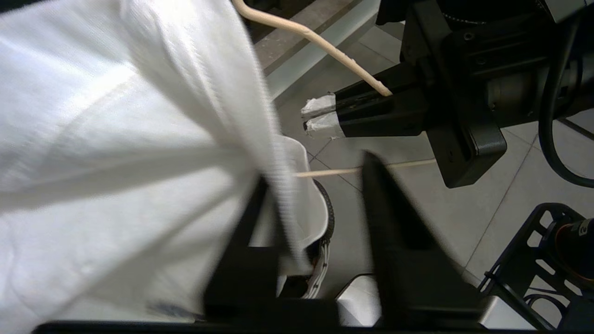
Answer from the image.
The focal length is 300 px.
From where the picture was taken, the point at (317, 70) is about 1211 mm away.
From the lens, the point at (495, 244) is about 990 mm away.
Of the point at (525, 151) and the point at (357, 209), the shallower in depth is the point at (357, 209).
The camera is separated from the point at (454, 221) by 1018 mm.
